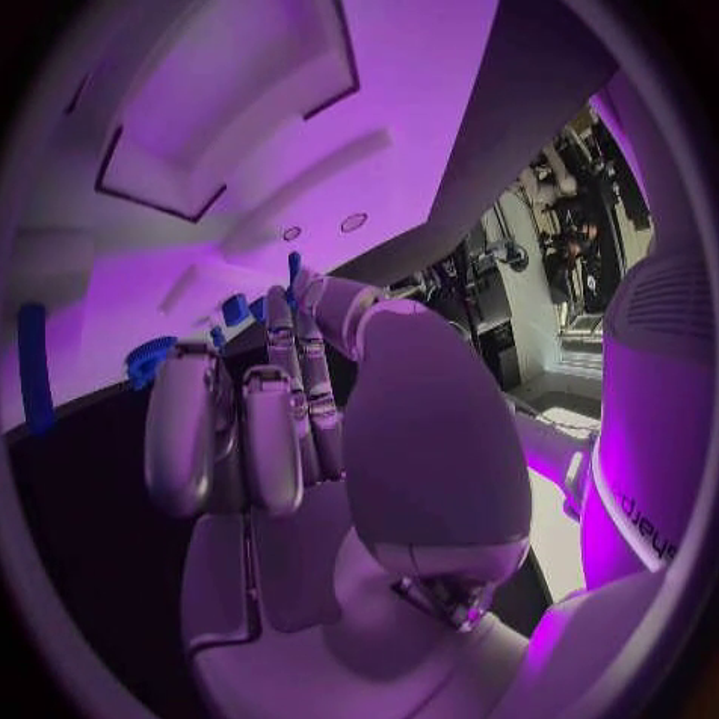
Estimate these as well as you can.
more distant: the spot at pixel (387, 200) or the spot at pixel (375, 156): spot at pixel (387, 200)
distance camera to the spot at pixel (231, 268) (millimeters): 126
far object the spot at pixel (478, 188) vs the spot at pixel (340, 219): spot at pixel (478, 188)
the spot at pixel (330, 185) range from camera (millimeters): 100
